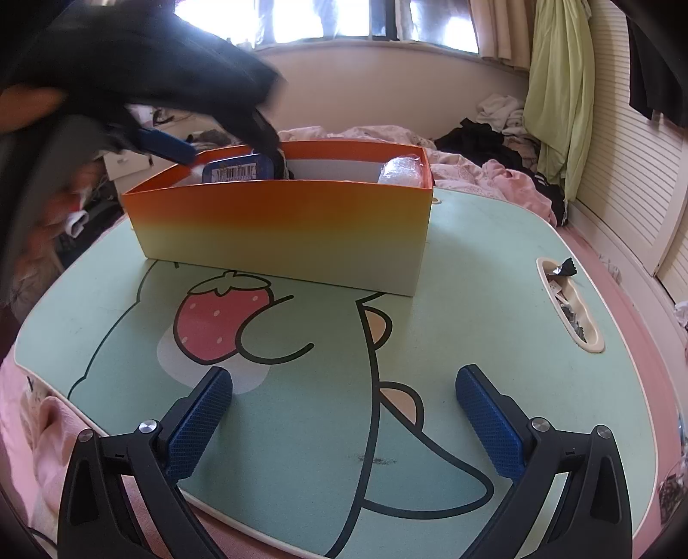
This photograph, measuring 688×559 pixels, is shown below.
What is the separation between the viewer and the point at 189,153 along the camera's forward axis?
17.0 cm

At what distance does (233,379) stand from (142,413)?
0.056 m

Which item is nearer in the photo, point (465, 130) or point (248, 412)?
point (248, 412)

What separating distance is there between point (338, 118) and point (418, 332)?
4.257 feet

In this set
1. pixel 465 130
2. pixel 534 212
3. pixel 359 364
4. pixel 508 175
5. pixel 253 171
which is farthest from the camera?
pixel 465 130

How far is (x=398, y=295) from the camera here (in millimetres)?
162

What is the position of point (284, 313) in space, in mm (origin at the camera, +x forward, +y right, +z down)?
(152, -34, 12)

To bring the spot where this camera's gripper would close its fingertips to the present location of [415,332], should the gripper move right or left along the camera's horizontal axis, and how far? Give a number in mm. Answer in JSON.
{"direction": "right", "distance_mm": 38}

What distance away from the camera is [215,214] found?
0.151 meters

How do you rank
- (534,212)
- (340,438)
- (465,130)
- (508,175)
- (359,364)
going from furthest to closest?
(465,130) → (508,175) → (534,212) → (359,364) → (340,438)

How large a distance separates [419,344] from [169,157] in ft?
0.717

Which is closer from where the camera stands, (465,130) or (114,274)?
(114,274)

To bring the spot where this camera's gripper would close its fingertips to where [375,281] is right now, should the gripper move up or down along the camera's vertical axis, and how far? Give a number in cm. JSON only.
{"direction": "up", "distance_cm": 4.3}

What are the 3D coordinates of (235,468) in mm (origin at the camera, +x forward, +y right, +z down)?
(85, -44, 72)

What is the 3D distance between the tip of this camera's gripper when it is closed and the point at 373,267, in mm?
59

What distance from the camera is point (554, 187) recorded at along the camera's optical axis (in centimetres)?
74.2

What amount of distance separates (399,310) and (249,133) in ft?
0.411

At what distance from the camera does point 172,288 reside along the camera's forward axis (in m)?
0.168

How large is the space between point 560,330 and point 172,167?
1.167 ft

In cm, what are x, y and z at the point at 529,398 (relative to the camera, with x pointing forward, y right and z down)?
(10.3, 9.5, 5.4)

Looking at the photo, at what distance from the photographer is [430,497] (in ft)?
0.249

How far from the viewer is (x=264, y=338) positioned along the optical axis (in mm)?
138

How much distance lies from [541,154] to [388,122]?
726 millimetres

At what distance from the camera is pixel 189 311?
5.96 inches

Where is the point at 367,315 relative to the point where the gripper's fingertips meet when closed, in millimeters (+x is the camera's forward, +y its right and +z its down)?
(21, 13, -23)

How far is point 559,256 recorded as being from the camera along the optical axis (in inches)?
7.82
